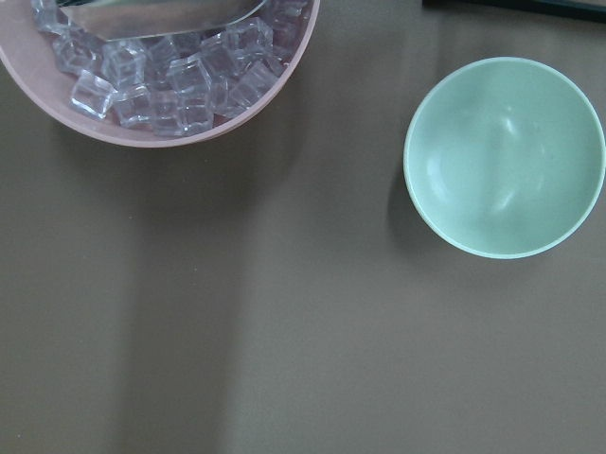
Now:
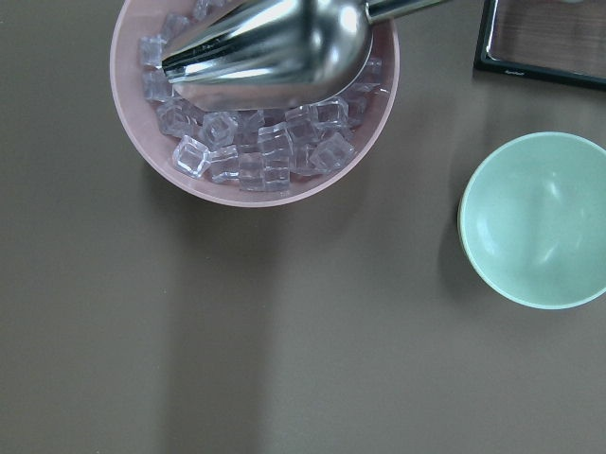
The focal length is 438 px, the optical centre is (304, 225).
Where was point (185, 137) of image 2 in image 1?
[83, 73]
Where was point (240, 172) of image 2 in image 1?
[152, 114]
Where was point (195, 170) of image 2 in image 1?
[99, 112]
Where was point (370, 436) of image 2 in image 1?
[318, 406]
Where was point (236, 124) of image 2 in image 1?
[144, 56]
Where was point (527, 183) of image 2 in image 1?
[484, 122]
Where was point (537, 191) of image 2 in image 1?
[494, 131]
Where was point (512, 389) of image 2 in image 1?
[471, 349]
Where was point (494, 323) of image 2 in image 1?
[450, 278]
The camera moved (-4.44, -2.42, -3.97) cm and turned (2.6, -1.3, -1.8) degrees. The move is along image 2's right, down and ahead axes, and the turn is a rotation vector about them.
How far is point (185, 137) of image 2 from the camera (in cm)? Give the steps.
Match in image 1: (83, 73)
Lens distortion: small
Corrected for the turn = (83, 73) rotated by (-2.6, 1.3, 1.8) degrees = (103, 90)
Shift in x = 103 - 185 = -82 px
Pixels from centre = 103 - 304 = -201 px
Depth = (focal length * move right - pixels from centre * move ahead) / shift = (438 * (-4.44) - (-201) * (-3.97)) / (-82) = (-1944.72 - 797.97) / (-82) = -2742.69 / (-82) = 33.4 cm
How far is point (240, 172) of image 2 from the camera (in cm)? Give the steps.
Match in image 1: (152, 114)
Lens distortion: small
Corrected for the turn = (152, 114) rotated by (-2.6, 1.3, 1.8) degrees = (168, 131)
Shift in x = 168 - 240 = -72 px
Pixels from centre = 168 - 304 = -136 px
Depth = (focal length * move right - pixels from centre * move ahead) / shift = (438 * (-4.44) - (-136) * (-3.97)) / (-72) = (-1944.72 - 539.92) / (-72) = -2484.64 / (-72) = 34.5 cm
